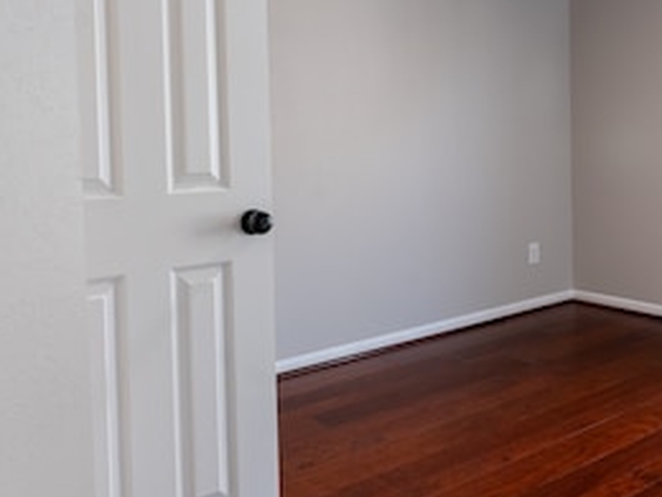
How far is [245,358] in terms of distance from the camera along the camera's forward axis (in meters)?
2.15

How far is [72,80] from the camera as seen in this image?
104cm

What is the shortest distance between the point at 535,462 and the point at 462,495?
0.34 m

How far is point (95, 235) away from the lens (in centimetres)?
190

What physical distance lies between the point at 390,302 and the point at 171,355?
2365 millimetres

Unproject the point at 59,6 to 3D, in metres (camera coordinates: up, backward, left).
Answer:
(0.30, -1.02, 0.32)

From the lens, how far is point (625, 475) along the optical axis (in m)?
2.55

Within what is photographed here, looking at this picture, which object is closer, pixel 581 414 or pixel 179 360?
pixel 179 360

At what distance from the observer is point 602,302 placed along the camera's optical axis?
189 inches

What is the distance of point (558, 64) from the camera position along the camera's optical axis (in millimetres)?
4758

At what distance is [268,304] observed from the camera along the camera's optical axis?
217 centimetres

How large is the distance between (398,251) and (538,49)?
1.62 m

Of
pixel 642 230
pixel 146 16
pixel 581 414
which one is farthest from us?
pixel 642 230

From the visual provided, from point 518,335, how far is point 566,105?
159cm

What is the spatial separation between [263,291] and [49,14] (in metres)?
1.23

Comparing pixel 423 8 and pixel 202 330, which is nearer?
pixel 202 330

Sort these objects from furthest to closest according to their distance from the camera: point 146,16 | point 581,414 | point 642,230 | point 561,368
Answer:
point 642,230 → point 561,368 → point 581,414 → point 146,16

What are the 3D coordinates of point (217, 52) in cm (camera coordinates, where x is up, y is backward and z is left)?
(50, -201, 27)

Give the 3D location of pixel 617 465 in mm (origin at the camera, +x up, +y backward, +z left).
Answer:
(-757, -2622, -994)

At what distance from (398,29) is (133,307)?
2645 mm

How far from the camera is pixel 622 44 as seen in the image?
14.5 ft

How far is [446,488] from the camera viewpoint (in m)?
2.62

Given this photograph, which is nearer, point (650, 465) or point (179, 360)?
point (179, 360)
